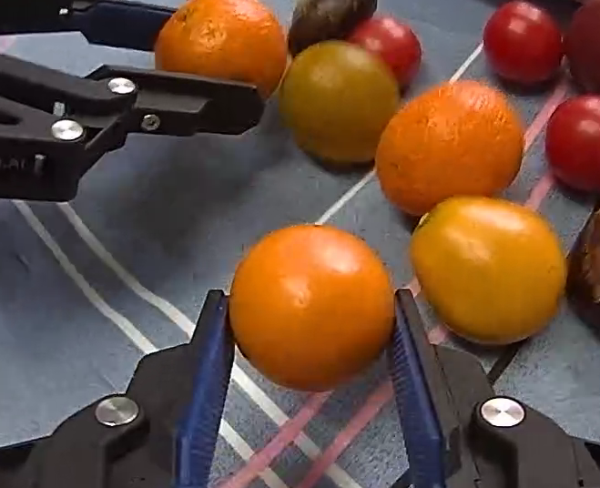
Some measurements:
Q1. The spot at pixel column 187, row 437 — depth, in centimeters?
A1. Maybe 8.1 centimeters.

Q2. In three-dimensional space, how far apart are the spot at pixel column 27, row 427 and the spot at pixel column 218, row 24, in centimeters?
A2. Somewhere around 14.5 centimeters.

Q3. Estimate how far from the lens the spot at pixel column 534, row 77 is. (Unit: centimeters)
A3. Roughly 18.0 centimeters from the viewpoint.

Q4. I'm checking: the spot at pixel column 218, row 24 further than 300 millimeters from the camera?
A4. no

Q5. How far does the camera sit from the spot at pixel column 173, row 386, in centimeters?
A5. It's 9.1 centimeters away.

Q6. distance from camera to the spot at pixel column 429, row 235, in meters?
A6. It's about 0.136 meters away.

